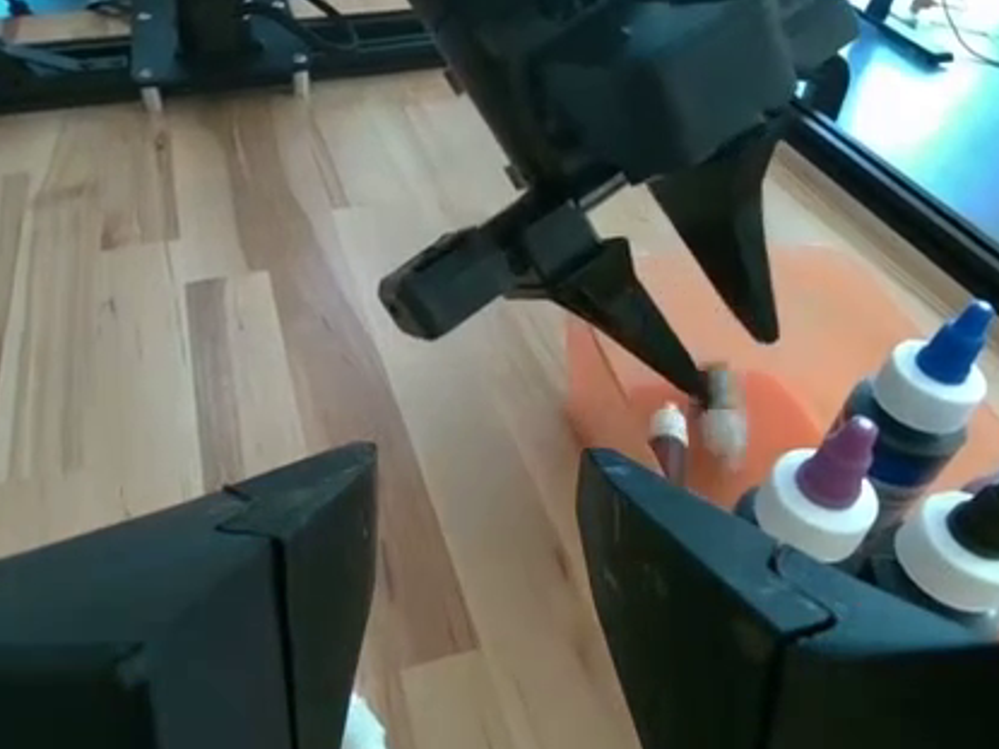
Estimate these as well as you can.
Projected onto the approach axis, the distance from the fingertips to the blue-tipped cap comes to 12 cm.
Projected onto the approach axis, the distance from the fingertips to the dark food coloring bottle near 959,567 comes to 6 cm.
The lateral correction needed for the dark food coloring bottle near 959,567 is to the right.
To reach the blue-tipped cap, the hand has to go right.
To aim directly at the dark food coloring bottle near 959,567, the end effector must shift, in its own camera frame, down.
